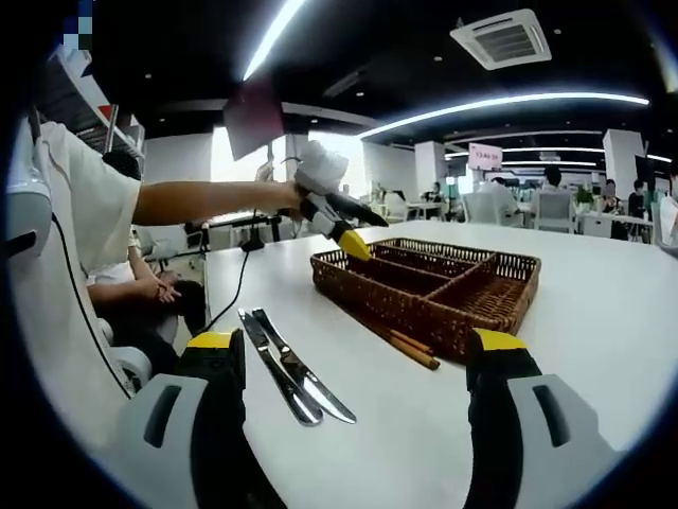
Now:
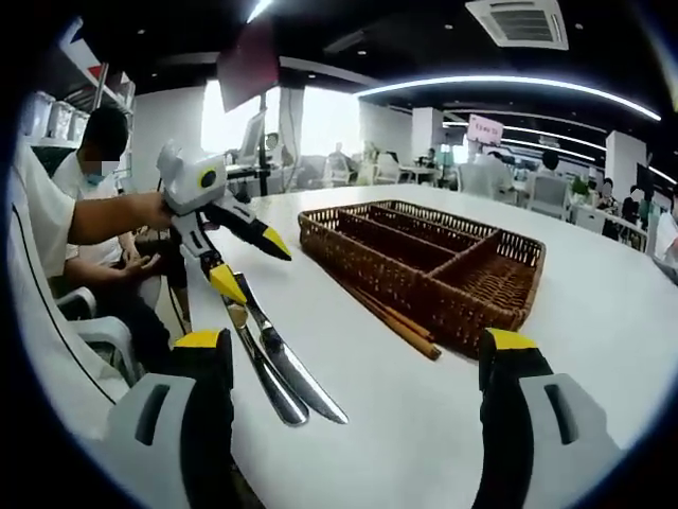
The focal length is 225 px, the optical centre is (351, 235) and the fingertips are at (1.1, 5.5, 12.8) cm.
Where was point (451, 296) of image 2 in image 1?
[443, 313]
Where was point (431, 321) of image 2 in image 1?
[431, 339]
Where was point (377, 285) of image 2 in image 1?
[383, 313]
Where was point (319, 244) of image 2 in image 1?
[330, 282]
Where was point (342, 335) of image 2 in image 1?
[352, 355]
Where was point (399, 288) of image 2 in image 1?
[401, 313]
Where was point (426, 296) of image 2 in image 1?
[425, 317]
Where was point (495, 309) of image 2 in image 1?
[481, 319]
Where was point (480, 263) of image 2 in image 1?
[481, 286]
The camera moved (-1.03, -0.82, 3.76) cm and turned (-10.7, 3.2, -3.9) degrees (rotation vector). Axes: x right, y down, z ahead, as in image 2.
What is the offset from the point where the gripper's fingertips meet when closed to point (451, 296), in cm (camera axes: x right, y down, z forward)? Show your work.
Same point in image 1: (443, 313)
Lens distortion: small
With the camera's turn undone = (443, 313) rotated by (10.7, -3.2, 3.9) degrees = (421, 272)
Disparity in x = 421 - 451 = -30 px
Pixels from centre = 421 - 351 = 70 px
Depth = (focal length * move right - pixels from centre * move ahead) / disparity = (225 * (-1.03) - 70 * 3.76) / (-30) = (-231.75 - 263.2) / (-30) = -494.95 / (-30) = 16.5 cm
Right of the camera ≈ 8.1 cm
Down from the camera ≈ 5.0 cm
Offset = (right, down, depth) - fingertips = (8.1, 5.0, 16.5) - (1.1, 5.5, 12.8) = (7.0, -0.5, 3.7) cm
Between the fingers? no
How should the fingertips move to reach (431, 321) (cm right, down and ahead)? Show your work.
Same point in image 1: (431, 339)
Lens distortion: too large to triangulate
Depth ≈ 18.6 cm
Right of the camera ≈ 7.3 cm
Down from the camera ≈ 7.9 cm
Offset = (right, down, depth) - fingertips = (7.3, 7.9, 18.6) - (1.1, 5.5, 12.8) = (6.2, 2.4, 5.8) cm
Between the fingers? no
